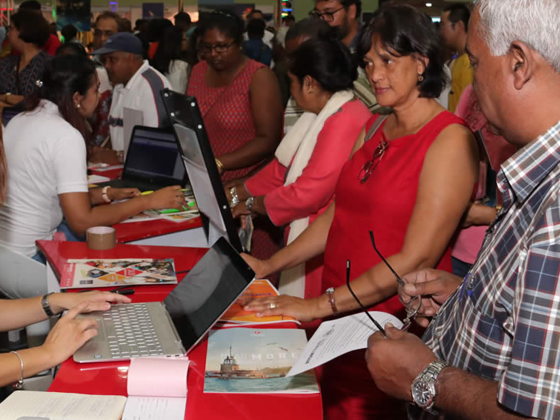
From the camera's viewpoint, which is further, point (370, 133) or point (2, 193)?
point (370, 133)

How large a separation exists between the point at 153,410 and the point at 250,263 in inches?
30.2

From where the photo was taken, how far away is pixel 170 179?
359 cm

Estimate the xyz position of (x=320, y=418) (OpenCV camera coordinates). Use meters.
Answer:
(0.08, 0.43, 1.37)

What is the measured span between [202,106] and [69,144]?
1.30m

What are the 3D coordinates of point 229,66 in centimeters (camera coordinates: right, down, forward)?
(-28, -81, 364)

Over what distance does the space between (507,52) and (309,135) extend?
1.70 metres

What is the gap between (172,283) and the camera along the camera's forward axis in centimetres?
206

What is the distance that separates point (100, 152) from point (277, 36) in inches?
201

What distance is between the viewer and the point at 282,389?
145 centimetres

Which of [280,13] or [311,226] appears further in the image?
[280,13]

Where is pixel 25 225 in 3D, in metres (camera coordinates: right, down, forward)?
(-1.10, 0.07, 2.74)

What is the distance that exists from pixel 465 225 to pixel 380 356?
142 centimetres

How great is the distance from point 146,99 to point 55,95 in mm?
1398

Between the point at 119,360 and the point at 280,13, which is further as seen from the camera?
the point at 280,13

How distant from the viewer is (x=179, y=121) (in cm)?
208

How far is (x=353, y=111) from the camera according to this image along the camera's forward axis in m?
2.46

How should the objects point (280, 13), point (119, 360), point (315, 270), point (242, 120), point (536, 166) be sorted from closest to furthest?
point (536, 166), point (119, 360), point (315, 270), point (242, 120), point (280, 13)

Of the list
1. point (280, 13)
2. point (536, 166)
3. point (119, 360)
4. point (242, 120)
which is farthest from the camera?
point (280, 13)

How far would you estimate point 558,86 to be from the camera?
1.01 meters

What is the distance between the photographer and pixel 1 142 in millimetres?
1670

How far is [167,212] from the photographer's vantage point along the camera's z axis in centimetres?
307

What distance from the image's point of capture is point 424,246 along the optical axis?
173 centimetres
